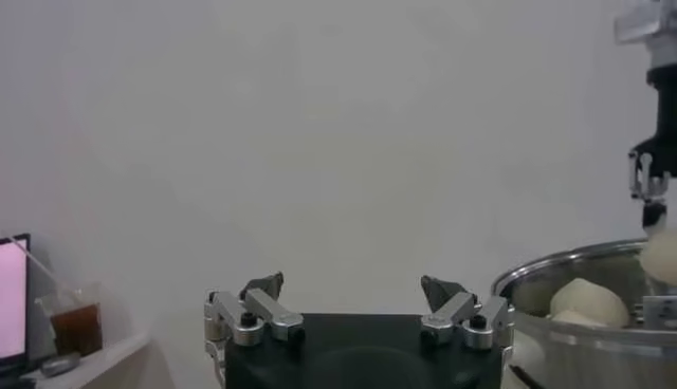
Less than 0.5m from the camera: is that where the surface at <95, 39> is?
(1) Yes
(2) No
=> 2
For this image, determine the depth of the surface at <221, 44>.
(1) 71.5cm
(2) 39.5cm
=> 1
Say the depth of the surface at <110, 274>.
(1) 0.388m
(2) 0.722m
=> 2
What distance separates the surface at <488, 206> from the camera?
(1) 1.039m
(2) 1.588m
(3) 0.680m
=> 3
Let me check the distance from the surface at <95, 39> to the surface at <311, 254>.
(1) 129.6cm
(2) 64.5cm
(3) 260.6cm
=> 2
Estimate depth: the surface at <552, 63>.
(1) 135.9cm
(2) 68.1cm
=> 2
